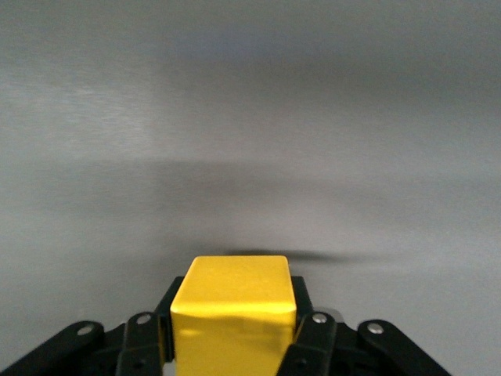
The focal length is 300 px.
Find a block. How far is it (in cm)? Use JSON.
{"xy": [233, 309], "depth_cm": 11.3}
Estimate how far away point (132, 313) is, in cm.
19.1
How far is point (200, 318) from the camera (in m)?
0.113
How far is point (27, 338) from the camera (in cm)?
19.4
